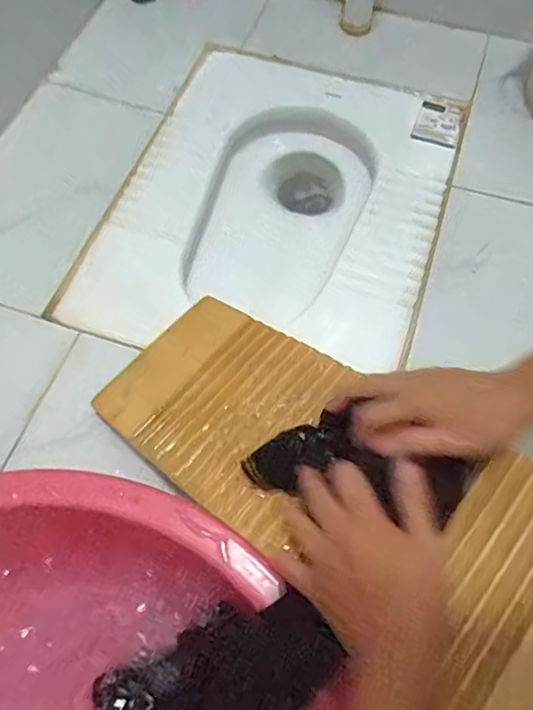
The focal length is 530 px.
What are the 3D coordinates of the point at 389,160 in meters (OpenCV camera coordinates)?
(0.187, -0.296, 0.812)

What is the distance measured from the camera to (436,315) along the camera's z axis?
0.827 m

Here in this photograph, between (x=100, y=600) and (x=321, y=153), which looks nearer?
(x=100, y=600)

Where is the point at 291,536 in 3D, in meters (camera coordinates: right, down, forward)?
(0.019, 0.139, 0.410)

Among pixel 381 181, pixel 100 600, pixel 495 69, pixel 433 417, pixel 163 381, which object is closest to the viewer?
pixel 433 417

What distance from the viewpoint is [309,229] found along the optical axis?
0.979m

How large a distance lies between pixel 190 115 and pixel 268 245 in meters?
0.253

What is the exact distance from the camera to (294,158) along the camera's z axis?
93.7cm

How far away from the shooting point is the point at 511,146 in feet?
2.862

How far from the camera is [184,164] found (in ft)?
2.708

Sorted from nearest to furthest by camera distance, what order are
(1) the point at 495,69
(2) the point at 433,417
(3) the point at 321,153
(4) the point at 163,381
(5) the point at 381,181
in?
(2) the point at 433,417
(4) the point at 163,381
(5) the point at 381,181
(3) the point at 321,153
(1) the point at 495,69

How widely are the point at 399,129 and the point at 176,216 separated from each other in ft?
1.265

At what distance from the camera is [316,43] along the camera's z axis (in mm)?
1027

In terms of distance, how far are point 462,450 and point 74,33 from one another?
3.503ft

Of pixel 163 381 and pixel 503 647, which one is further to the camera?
pixel 163 381

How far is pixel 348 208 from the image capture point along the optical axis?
96.7 cm

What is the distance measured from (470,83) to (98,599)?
1134 mm

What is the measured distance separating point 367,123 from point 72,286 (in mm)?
538

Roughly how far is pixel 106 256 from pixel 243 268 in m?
0.287

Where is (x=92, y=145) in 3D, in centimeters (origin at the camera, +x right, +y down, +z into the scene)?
(-28.6, -34.5, 87.9)

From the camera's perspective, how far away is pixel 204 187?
2.654ft

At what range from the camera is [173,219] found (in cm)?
78.4

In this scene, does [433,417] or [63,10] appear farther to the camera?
[63,10]
